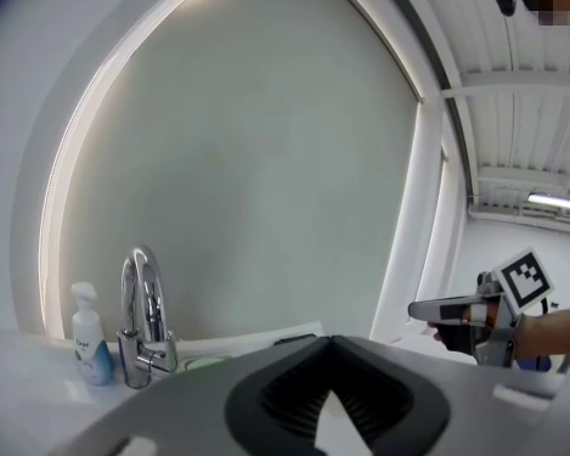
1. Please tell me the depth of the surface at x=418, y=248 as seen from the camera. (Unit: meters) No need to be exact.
1.02 meters
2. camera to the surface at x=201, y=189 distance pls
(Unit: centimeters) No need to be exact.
48 centimeters
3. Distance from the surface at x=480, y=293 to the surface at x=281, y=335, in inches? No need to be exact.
18 inches
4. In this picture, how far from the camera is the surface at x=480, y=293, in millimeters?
140 millimeters
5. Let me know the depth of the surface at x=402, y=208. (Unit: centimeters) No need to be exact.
116 centimeters
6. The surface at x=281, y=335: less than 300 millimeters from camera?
nope
